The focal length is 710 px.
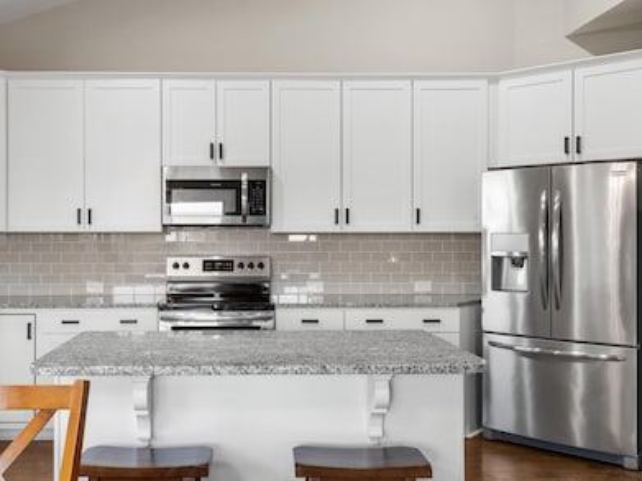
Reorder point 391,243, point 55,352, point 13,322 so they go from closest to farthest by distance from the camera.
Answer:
point 55,352 < point 13,322 < point 391,243

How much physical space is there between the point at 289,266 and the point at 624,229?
2.23 m

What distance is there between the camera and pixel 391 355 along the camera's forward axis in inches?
94.2

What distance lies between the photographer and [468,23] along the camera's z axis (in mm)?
5450

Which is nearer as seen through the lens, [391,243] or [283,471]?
[283,471]

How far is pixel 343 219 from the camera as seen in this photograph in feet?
16.5

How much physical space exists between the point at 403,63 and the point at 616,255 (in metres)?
2.11

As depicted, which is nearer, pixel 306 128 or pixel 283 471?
pixel 283 471

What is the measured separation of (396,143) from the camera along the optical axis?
16.5 ft

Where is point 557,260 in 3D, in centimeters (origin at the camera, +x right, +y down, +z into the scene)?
(141, 12, 445)

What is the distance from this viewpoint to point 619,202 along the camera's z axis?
14.0ft

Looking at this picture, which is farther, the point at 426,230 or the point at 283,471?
the point at 426,230

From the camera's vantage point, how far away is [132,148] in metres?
4.81

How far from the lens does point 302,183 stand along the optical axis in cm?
498

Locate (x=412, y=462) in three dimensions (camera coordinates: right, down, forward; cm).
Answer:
(28, 68, 222)

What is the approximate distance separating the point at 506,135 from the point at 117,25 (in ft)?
9.49

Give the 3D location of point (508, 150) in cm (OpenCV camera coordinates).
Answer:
(125, -61, 496)

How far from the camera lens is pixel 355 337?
283cm

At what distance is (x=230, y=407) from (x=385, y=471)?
59cm

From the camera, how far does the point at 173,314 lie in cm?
460

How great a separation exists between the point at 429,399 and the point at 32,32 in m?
4.12

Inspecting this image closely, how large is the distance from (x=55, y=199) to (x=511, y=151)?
3.12 meters

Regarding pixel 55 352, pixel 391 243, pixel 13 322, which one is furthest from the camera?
pixel 391 243
